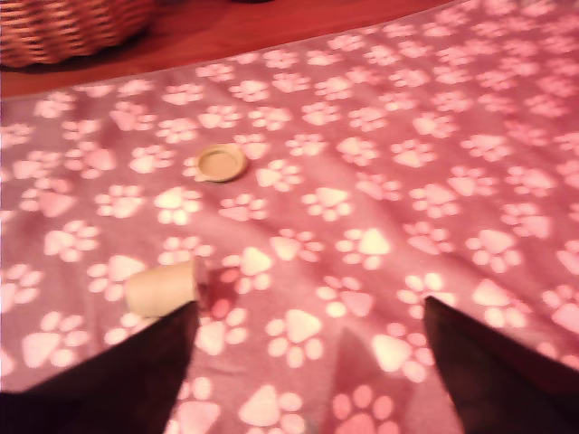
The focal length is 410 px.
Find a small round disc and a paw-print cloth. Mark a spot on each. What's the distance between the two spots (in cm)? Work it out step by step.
Small round disc: at (221, 163), depth ≈ 31.3 cm
Paw-print cloth: at (381, 163), depth ≈ 32.1 cm
Offset across the image ≈ 12.4 cm
Depth offset = 32.1 - 31.3 = 0.8 cm
Straight-line distance = sqrt(offset across the image^2 + depth offset^2) = sqrt(12.4^2 + 0.8^2) = 12.4 cm
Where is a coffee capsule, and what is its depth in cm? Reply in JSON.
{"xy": [163, 287], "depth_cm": 21.5}
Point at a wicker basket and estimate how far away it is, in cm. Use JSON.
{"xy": [71, 26], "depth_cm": 36.7}
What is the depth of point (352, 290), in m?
0.245
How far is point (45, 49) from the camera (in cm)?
37.2
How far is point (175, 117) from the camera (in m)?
0.351
